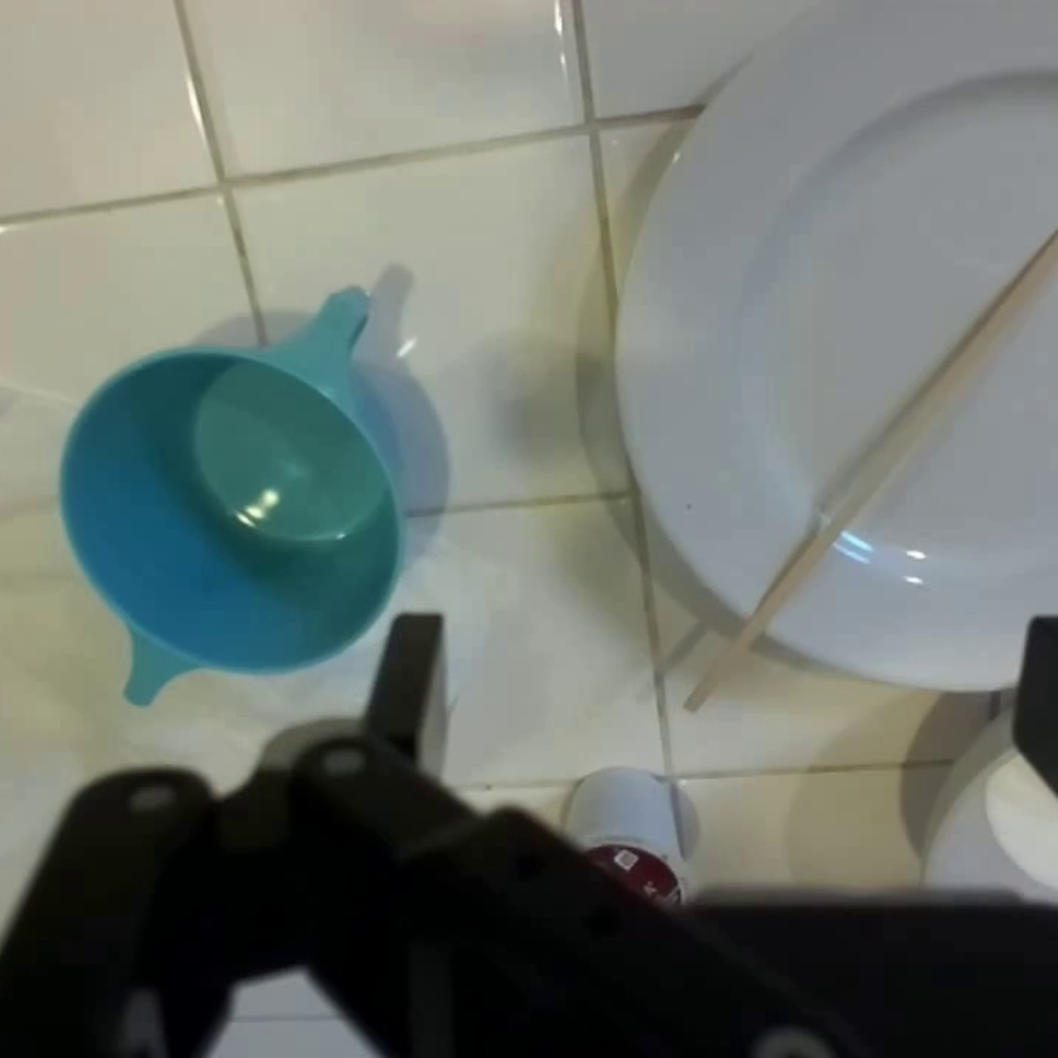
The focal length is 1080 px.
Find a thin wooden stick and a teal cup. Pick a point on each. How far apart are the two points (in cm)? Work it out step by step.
Thin wooden stick: pixel (866, 475), depth: about 32.5 cm
Teal cup: pixel (232, 519), depth: about 35.6 cm
Gap across the image: about 20.0 cm
Depth gap = 35.6 - 32.5 = 3.1 cm
Straight-line distance = sqrt(gap across the image^2 + depth gap^2) = sqrt(20.0^2 + 3.1^2) = 20.2 cm
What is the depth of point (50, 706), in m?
0.40
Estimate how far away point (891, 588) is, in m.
0.33
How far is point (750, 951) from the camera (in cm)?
8.2
